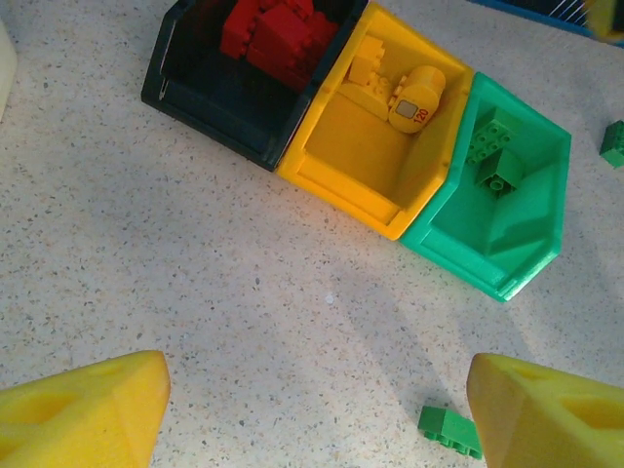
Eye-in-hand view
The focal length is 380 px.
(1) If the goal is to get the green lego located at (x=443, y=426) nearer the photo's vertical midline, should I tap its left or right side?
Solution: right
(2) Is the statement 'the green lego located at (x=443, y=426) is to the right of the gripper, as the camera sees it' false or true?
Solution: true
